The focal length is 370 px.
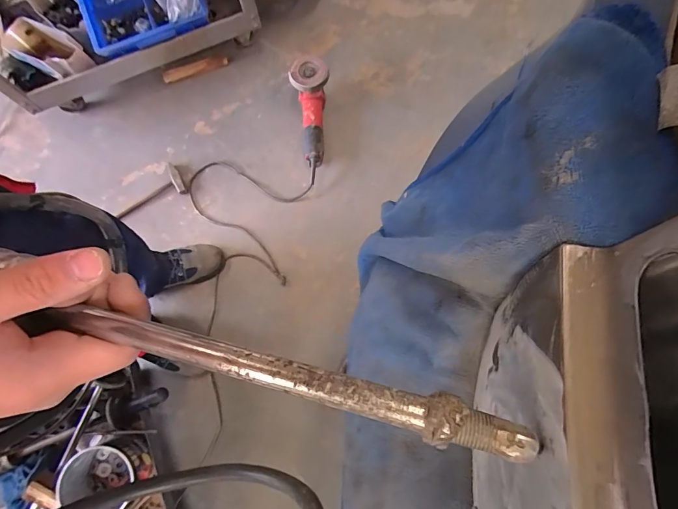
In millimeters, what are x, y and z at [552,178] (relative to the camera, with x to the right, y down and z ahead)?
(92, -33, 158)

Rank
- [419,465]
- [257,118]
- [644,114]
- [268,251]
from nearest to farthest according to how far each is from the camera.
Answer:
1. [644,114]
2. [419,465]
3. [268,251]
4. [257,118]

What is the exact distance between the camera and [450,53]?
112.1 cm

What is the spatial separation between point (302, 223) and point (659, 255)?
0.928 m

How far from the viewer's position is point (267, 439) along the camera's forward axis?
0.871 m

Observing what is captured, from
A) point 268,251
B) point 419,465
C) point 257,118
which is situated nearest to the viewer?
point 419,465

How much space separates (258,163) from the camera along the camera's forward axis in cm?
106.4

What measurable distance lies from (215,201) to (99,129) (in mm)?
486

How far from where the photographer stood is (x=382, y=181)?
104.3 centimetres

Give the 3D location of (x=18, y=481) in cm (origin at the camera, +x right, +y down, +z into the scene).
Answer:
(-69.4, 49.1, 79.2)

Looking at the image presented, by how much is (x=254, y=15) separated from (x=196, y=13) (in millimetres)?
154

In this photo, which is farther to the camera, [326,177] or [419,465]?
[326,177]

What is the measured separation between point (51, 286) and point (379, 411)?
15.4 centimetres

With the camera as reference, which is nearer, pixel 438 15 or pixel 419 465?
pixel 419 465

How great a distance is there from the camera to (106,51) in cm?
98.9

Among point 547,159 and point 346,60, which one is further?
point 346,60

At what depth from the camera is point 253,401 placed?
35.56 inches

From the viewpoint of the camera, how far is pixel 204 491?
34.71 inches

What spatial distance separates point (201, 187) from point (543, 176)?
101.6cm

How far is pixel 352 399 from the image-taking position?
155 millimetres

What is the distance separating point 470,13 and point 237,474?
1.331 metres

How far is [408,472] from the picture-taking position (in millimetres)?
245

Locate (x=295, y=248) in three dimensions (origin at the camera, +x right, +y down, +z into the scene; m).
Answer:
(-0.121, -0.015, 1.007)
